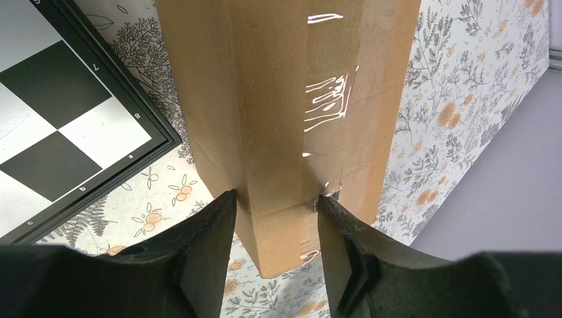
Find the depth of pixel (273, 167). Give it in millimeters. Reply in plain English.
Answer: Pixel (273, 167) has a depth from the camera of 122 mm.
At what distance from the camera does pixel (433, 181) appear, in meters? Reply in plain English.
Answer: The range from the camera to pixel (433, 181) is 0.537 m.
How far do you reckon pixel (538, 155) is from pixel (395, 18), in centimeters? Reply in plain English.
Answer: Pixel (538, 155) and pixel (395, 18) sit about 64.6 cm from each other.
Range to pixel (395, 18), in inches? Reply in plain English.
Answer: Pixel (395, 18) lies at roughly 4.6 in from the camera.
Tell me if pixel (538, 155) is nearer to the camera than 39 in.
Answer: Yep
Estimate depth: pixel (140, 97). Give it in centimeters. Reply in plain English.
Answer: From the lens, pixel (140, 97) is about 17.5 cm away.
